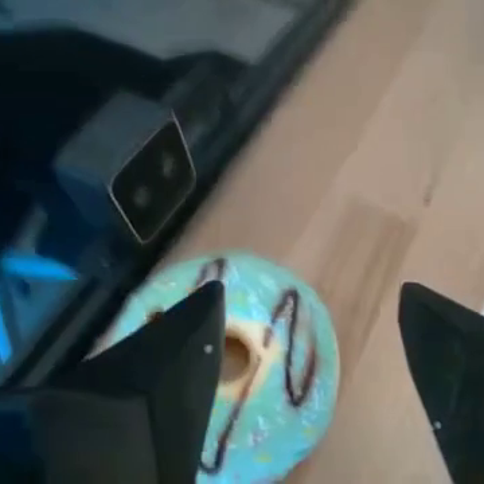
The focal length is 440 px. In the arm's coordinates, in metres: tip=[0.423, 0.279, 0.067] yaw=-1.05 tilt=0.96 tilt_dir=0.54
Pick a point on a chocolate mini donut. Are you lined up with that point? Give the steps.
Chocolate mini donut: pixel (276, 397)
Going straight down, the gripper lands at: (305, 367)
Gap right in the image ≈ -0.009 m
Gap up in the image ≈ -0.010 m
Image right, in the arm's axes = (cos(yaw), sin(yaw)) = (cos(-1.05), sin(-1.05)) = (0.498, -0.867)
Image up, in the arm's axes = (-sin(yaw), cos(yaw)) = (0.867, 0.498)
Move = gap right × image right + gap up × image up = -0.009 × (0.498, -0.867) + (-0.010) × (0.867, 0.498) = (-0.013, 0.003) m
New position = tip + move = (0.423, 0.279) + (-0.013, 0.003) = (0.410, 0.282) m
Length of the move = √((-0.013)² + 0.003²) = 0.013 m
Lined up (within 0.02 m)? 0.013 < 0.02, so yes
